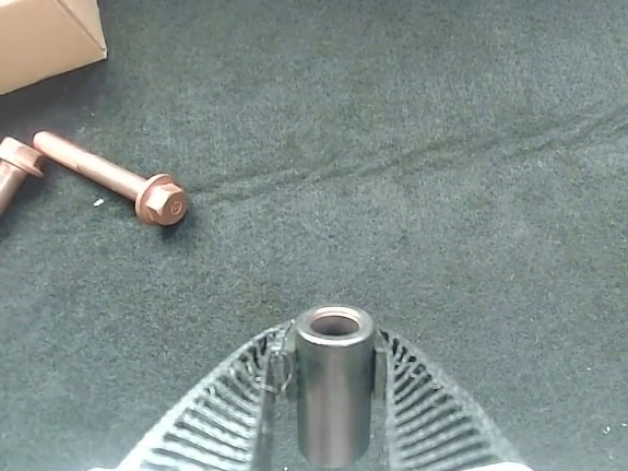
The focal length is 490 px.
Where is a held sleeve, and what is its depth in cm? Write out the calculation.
Position in the image: (335, 403)
Opposite edges: (335, 306), (335, 467)
Size in pixels = 467 - 306 = 161 px
Real size ~ 4.1 cm
Depth = focal length * real size / size in pixels = 490 * 4.1 / 161 = 12.5 cm
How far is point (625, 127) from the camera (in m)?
0.195
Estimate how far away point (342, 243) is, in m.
0.195
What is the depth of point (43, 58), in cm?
21.4
